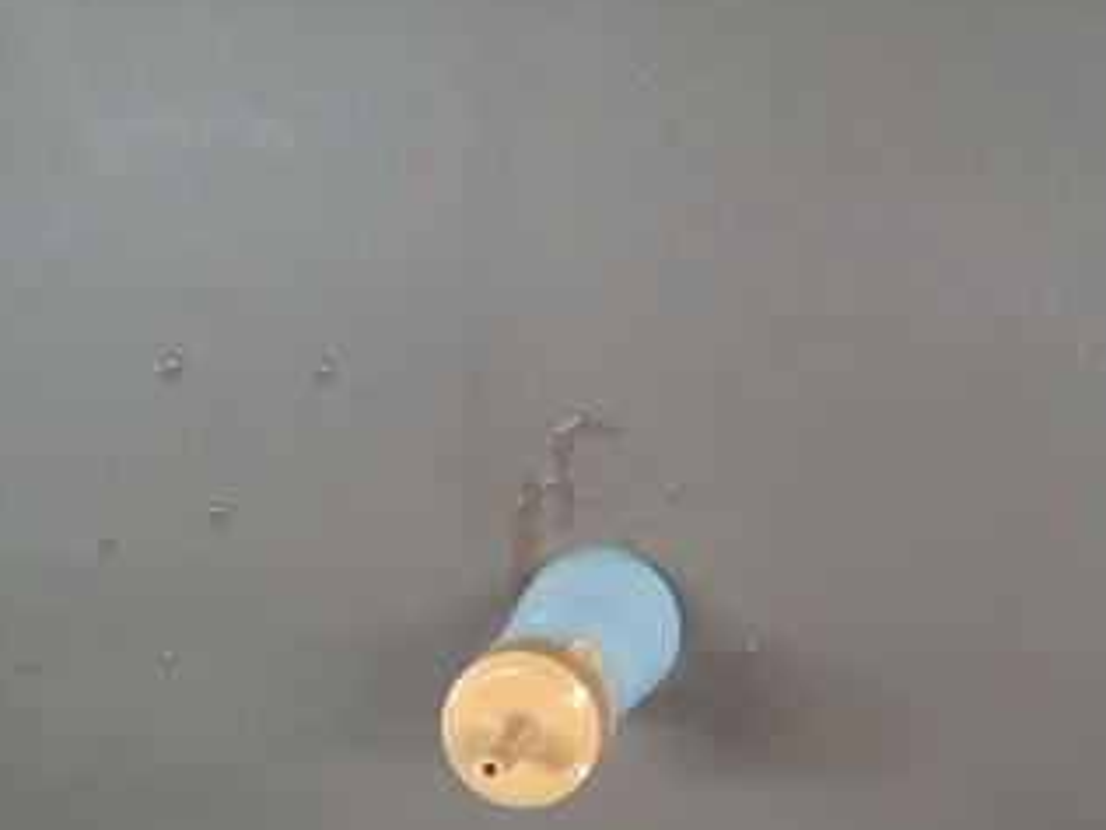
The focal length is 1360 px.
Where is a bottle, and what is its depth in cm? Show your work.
Position in the image: (593, 639)
Endpoints: (504, 632), (617, 721)
Apparent size = sqrt((617 - 504)^2 + (721 - 632)^2) = 144 px
True size: about 4.8 cm
Distance = focal length * true size / apparent size = 1360 * 4.8 / 144 = 45.3 cm
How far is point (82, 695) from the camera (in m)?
0.621
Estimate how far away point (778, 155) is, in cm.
57.0
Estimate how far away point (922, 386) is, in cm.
57.7
